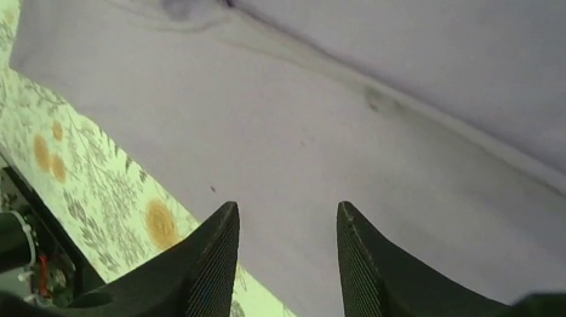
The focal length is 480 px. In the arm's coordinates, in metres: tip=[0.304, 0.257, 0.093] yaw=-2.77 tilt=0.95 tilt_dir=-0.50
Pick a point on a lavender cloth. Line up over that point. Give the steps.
Lavender cloth: at (227, 108)
Where the gripper would land: (408, 169)
Error right in the picture ≈ -0.117 m
Error up in the picture ≈ 0.018 m
Picture right, in the arm's axes = (cos(yaw), sin(yaw)) = (cos(-2.77), sin(-2.77)) = (-0.932, -0.363)
Picture up, in the arm's axes = (-sin(yaw), cos(yaw)) = (0.363, -0.932)
Move = error right × picture right + error up × picture up = -0.117 × (-0.932, -0.363) + 0.018 × (0.363, -0.932) = (0.116, 0.026) m
New position = tip + move = (0.304, 0.257) + (0.116, 0.026) = (0.420, 0.283) m
Length of the move = √(0.116² + 0.026²) = 0.119 m
Lined up before moving (within 0.02 m)? 0.119 ≥ 0.02, so no
